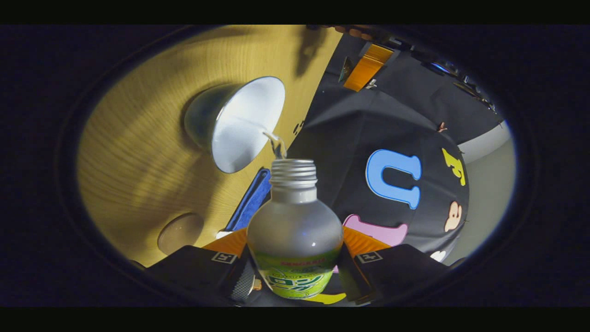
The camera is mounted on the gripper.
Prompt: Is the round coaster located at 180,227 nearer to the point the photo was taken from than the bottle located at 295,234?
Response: No

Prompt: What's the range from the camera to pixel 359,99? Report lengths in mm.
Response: 535

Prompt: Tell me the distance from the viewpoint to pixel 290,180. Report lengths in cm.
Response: 7.3

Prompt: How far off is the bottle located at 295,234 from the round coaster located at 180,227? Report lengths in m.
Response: 0.129

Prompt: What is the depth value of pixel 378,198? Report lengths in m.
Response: 0.525

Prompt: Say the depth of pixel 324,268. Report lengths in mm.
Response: 69

